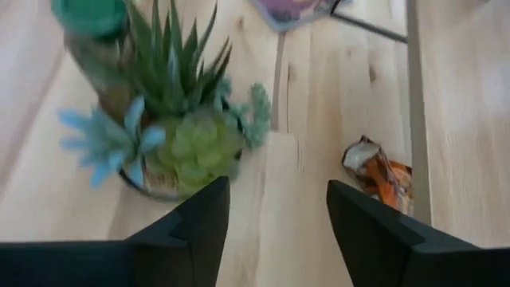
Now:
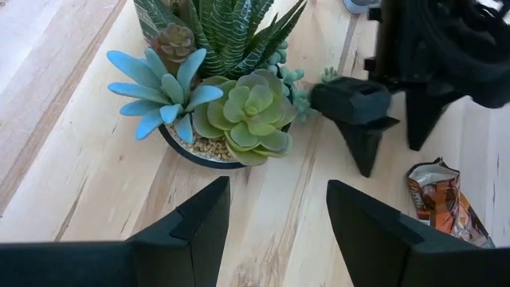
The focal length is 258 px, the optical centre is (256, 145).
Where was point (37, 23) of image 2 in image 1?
out of view
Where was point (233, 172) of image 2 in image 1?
hidden
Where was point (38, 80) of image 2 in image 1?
out of view
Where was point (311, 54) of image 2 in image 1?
[248, 76]
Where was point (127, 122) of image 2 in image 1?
[79, 172]
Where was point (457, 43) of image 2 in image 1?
moved
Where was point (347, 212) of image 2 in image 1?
on the gripper
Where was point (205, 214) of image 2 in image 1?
on the gripper
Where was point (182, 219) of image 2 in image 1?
on the gripper
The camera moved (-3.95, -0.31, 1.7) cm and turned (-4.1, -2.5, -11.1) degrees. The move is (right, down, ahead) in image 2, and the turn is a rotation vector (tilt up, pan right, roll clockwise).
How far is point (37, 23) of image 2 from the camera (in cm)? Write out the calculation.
Same point in image 1: out of view, so can't triangulate
Depth ≈ 21.6 cm
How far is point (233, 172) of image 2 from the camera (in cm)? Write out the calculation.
Same point in image 1: hidden, so can't triangulate
Depth ≈ 23.3 cm
